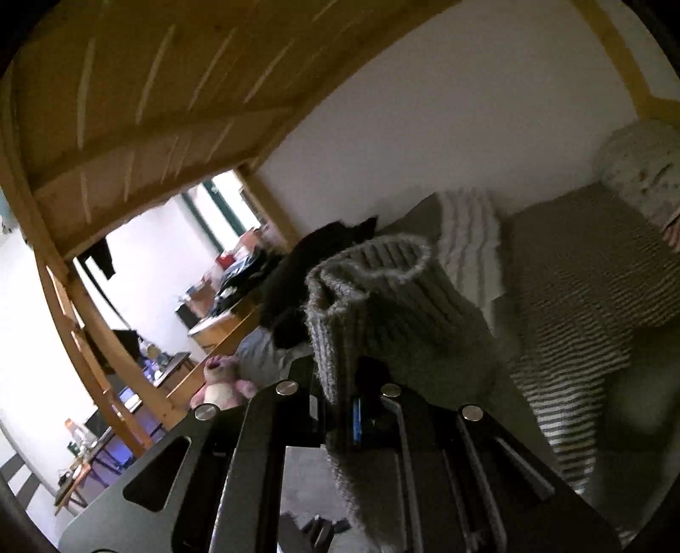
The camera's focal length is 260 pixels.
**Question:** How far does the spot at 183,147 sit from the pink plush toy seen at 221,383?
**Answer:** 88.8 cm

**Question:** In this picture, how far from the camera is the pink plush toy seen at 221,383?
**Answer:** 85.7 cm

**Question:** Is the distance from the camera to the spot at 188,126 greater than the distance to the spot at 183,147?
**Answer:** Nope

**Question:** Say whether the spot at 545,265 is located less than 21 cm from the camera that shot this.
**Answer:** Nope

